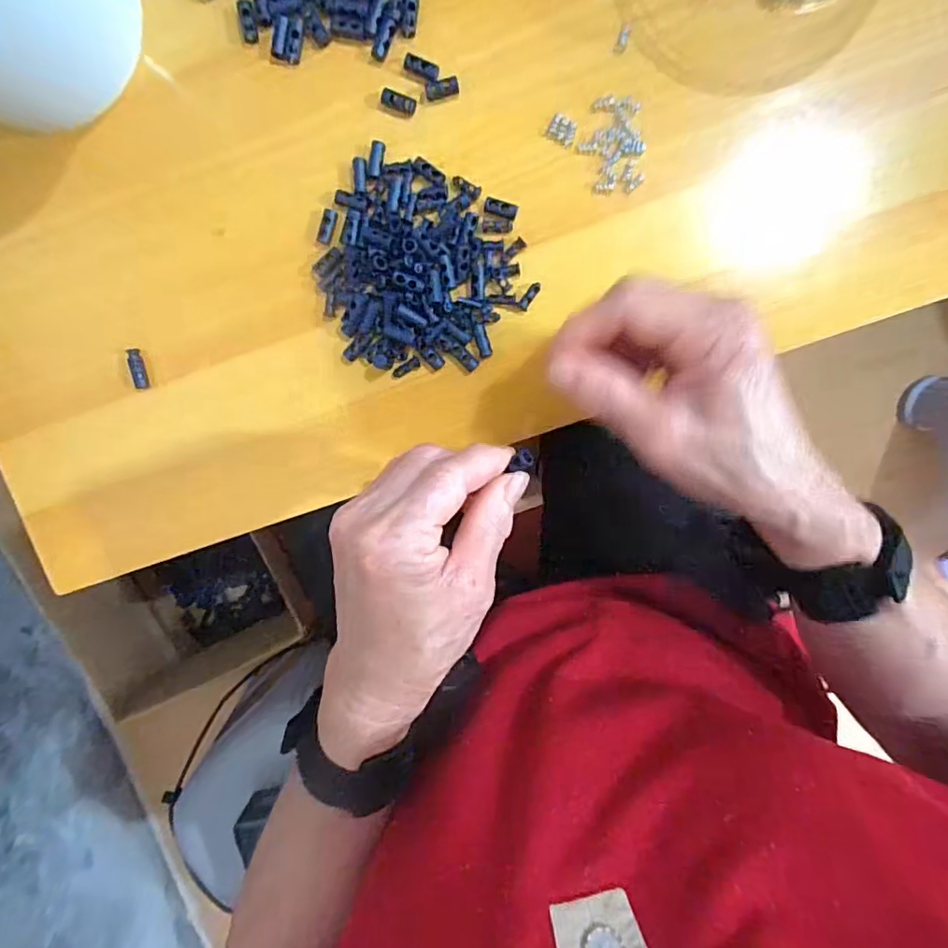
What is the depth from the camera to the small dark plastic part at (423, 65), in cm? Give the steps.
Edges: (403, 60), (438, 76)
Physical size across the line of sight: about 2.1 cm
Size in the image = sqrt((438 - 403)^2 + (76 - 60)^2) = 38 px
Focal length: about 550 px
Distance from the camera = focal length * physical size / size in the image = 550 * 2.1 / 38 = 30.4 cm
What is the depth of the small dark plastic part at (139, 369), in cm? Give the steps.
Edges: (132, 348), (143, 391)
Physical size across the line of sight: about 2.6 cm
Size in the image = sqrt((143 - 132)^2 + (391 - 348)^2) = 44 px
Distance from the camera = focal length * physical size / size in the image = 550 * 2.6 / 44 = 32.5 cm
